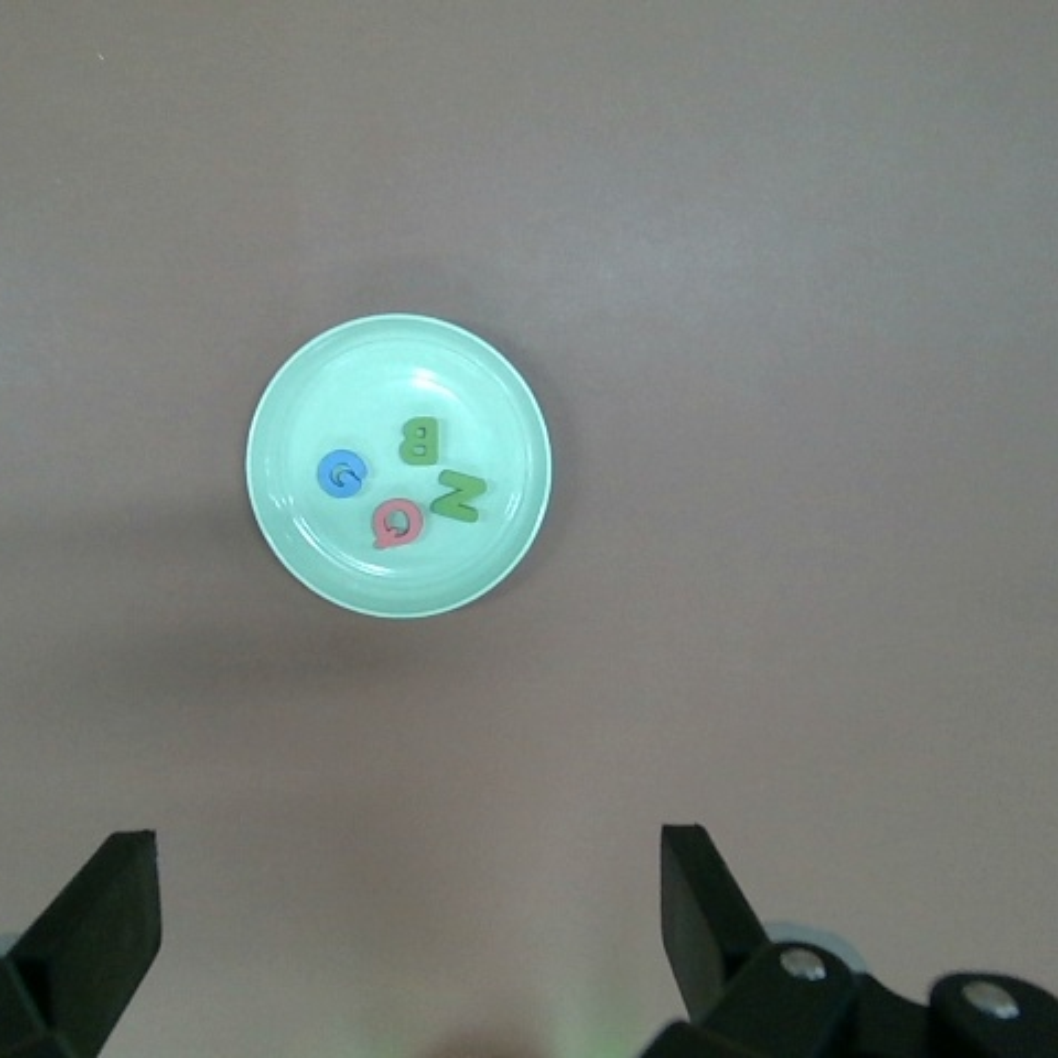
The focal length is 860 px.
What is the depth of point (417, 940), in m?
0.644
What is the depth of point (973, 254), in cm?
54.5
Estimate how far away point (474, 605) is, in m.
0.595
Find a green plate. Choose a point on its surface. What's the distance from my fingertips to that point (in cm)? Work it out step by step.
Where the fingertips would meet: at (409, 843), depth ≈ 16.4 cm
Green plate: at (400, 472), depth ≈ 57.6 cm
Forward = object depth − fingertip depth = 57.6 − 16.4 = 41.2 cm
Right of the fingertips ≈ -3.3 cm
Down from the fingertips ≈ -10.0 cm
Distance = √(forward² + right² + down²) = √(41.2² + (-3.3)² + (-10.0)²) = 42.5 cm
